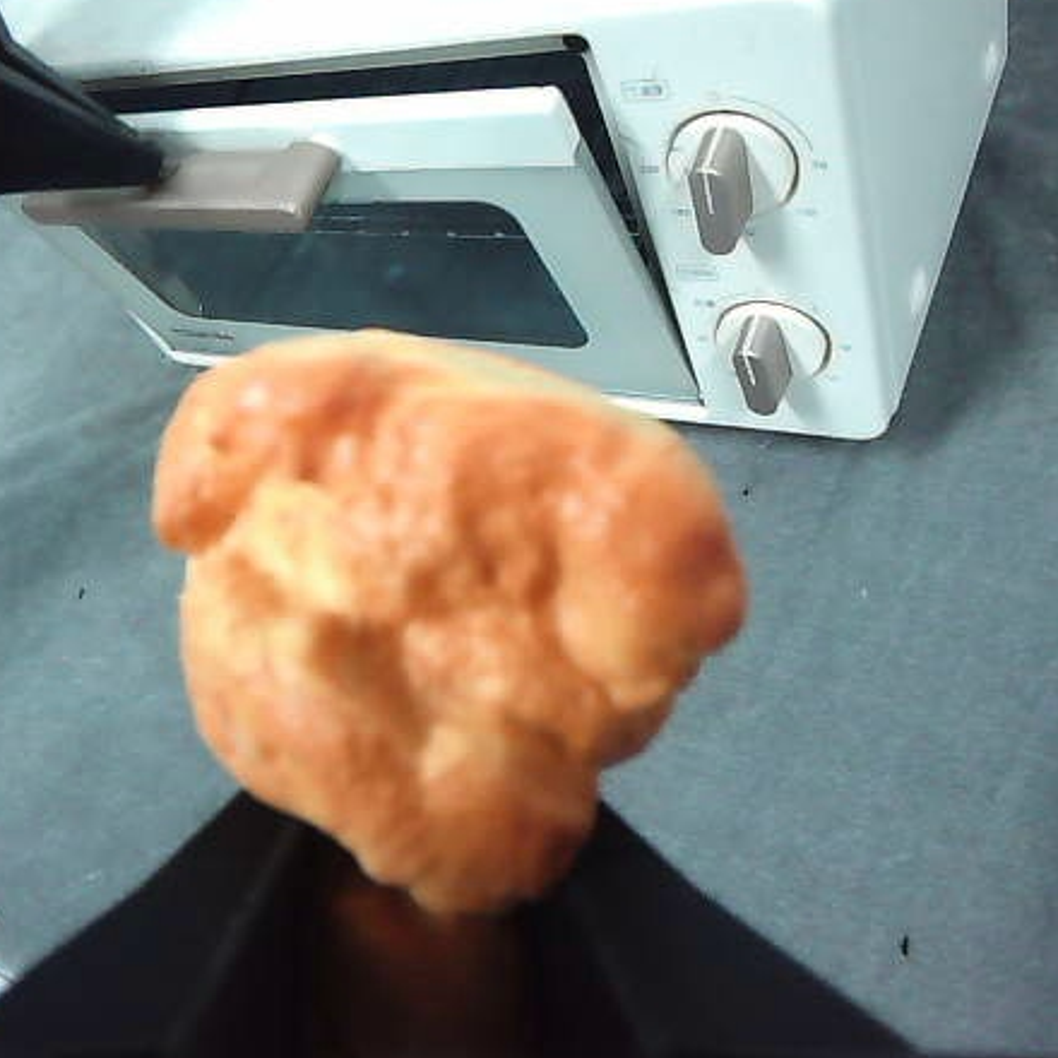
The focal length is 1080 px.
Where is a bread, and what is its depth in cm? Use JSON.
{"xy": [443, 611], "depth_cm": 8.1}
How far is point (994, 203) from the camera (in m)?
0.452
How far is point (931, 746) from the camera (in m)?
0.343
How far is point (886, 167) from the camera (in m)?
0.315
